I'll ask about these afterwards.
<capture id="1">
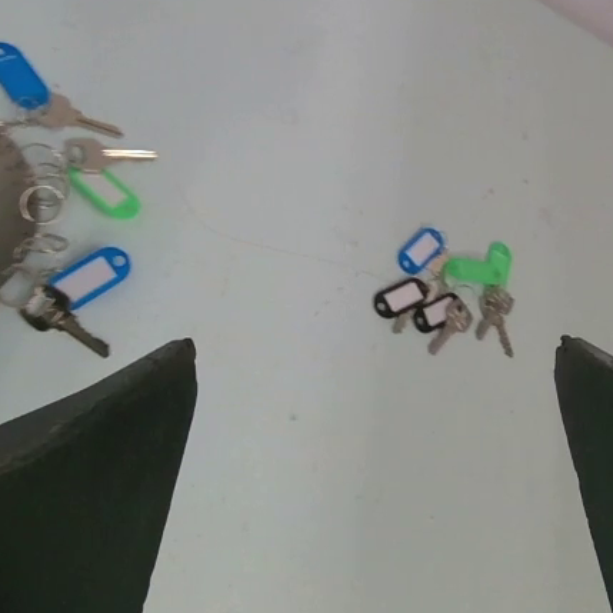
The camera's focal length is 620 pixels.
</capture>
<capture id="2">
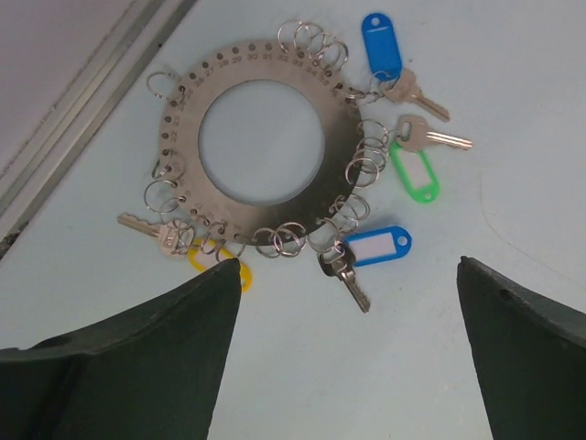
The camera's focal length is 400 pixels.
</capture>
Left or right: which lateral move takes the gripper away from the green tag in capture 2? left
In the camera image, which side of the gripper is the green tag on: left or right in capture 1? left
